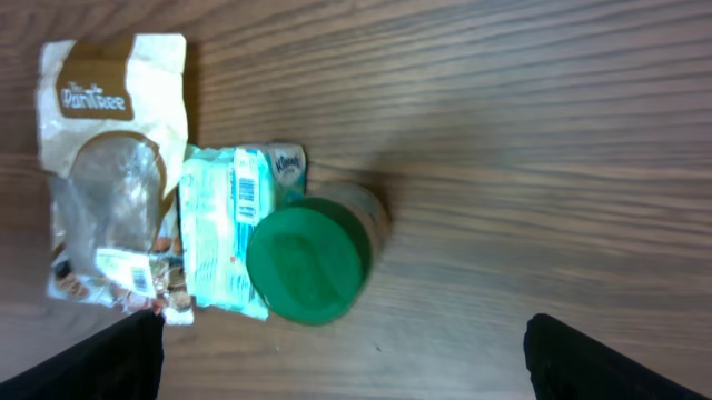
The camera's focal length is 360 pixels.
(1) What depth would a depth sensor at the camera report for the teal packet at 243,181 in inches?
Solution: 9.0 inches
(2) I need the actual distance from the Pantree pouch at 112,126 to the green-lidded jar at 315,246, not the on-screen one. Measure in inches.
Solution: 8.0 inches
(3) Depth comparison between the Pantree pouch at 112,126 and the green-lidded jar at 315,246: which is farther?
Solution: The Pantree pouch
